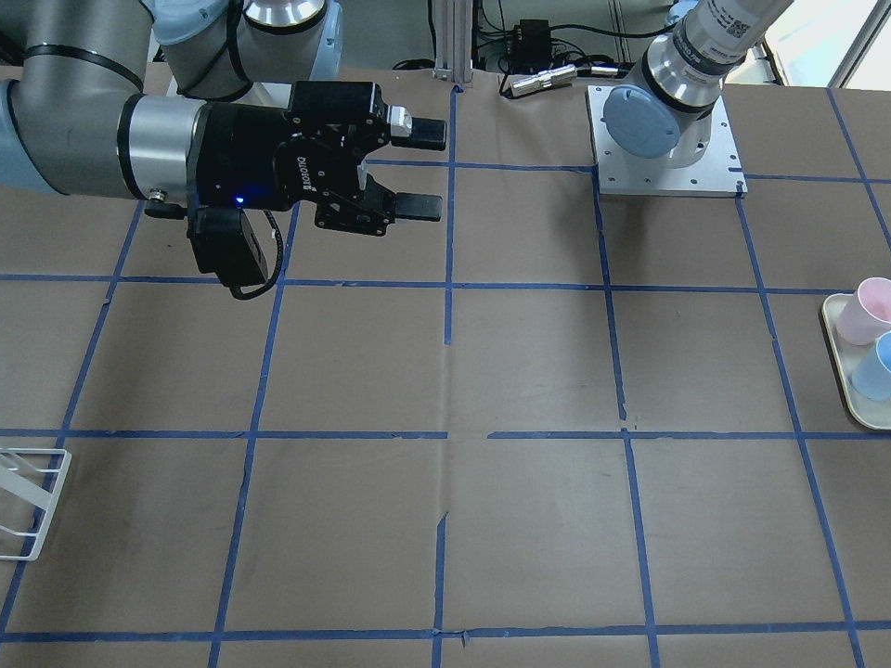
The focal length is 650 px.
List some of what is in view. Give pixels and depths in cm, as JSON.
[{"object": "aluminium frame post", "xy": [452, 19], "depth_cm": 109.2}]
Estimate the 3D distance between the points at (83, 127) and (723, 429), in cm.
77.5
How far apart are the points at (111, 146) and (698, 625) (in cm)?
74.5
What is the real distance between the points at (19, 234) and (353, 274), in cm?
51.2
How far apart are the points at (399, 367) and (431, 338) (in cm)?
6.3
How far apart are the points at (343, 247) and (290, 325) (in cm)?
15.4
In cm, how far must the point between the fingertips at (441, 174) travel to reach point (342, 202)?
8.1
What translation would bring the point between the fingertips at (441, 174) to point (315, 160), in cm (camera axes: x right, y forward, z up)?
-8.8, -3.1, 0.3
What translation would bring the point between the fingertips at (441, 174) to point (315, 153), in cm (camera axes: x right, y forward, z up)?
-8.6, -3.9, 0.5
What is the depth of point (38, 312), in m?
0.911
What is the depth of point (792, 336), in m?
0.949
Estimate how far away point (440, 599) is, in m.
0.750
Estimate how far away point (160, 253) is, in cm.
97.7
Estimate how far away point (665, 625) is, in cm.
74.8
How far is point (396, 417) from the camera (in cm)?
86.0
